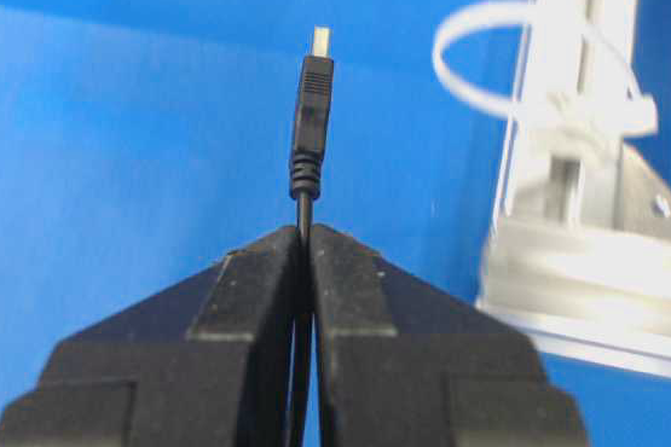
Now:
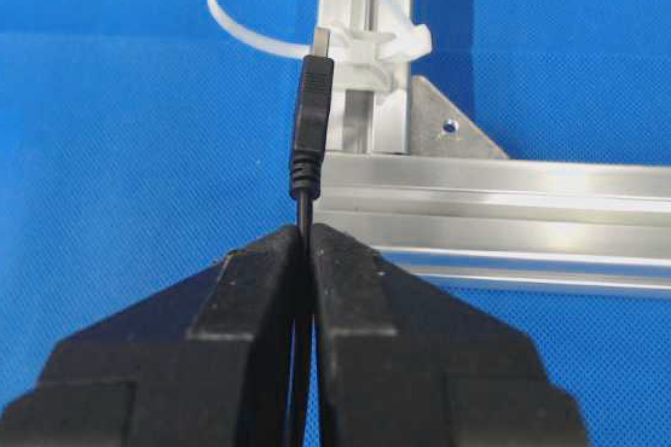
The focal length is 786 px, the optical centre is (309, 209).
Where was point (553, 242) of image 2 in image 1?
out of view
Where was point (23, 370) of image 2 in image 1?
hidden
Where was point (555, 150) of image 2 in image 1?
out of view
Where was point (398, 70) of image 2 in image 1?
[612, 142]
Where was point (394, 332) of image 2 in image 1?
on the gripper
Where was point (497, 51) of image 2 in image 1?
out of view
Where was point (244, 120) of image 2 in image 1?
[425, 163]
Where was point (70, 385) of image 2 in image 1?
on the gripper
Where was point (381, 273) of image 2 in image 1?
on the gripper
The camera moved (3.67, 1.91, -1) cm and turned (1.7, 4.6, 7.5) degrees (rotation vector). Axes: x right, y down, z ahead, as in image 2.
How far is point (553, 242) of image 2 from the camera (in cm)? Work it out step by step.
Same point in image 1: out of view, so can't triangulate
Depth ≈ 21.1 cm
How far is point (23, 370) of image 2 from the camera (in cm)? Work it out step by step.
Same point in image 1: hidden, so can't triangulate
Depth ≈ 23.0 cm
